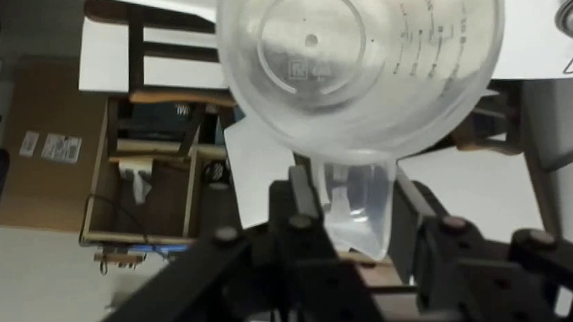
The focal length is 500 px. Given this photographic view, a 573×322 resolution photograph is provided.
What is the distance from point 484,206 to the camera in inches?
51.19

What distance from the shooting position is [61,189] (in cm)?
198.3

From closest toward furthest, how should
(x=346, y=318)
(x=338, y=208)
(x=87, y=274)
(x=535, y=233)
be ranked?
(x=346, y=318), (x=535, y=233), (x=338, y=208), (x=87, y=274)

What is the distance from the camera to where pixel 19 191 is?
77.54 inches

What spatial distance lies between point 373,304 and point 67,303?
264.6 cm

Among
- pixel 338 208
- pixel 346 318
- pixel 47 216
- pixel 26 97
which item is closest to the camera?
pixel 346 318

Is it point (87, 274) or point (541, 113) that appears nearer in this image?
point (541, 113)

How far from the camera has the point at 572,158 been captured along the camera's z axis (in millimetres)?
1322

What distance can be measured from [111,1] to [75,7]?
1.077 m

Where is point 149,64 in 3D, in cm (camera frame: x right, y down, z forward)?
(-32.6, -23.1, 116.0)

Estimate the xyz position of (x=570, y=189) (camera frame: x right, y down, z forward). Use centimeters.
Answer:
(72.1, 7.1, 133.1)

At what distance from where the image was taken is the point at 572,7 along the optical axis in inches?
16.18

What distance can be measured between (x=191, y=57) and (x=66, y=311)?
5.874 ft

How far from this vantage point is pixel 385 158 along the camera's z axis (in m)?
0.170

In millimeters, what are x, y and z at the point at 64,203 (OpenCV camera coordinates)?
(-896, 172, 1959)

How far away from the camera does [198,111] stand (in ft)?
4.924

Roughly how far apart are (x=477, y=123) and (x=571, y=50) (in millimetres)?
825

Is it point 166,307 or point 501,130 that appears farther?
point 501,130

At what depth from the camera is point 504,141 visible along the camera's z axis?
1.296m

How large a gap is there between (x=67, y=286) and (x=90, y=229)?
91.5 centimetres

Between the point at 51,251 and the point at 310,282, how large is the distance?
263.5 centimetres

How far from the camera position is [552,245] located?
12.2 centimetres

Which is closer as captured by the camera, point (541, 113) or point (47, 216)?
point (541, 113)
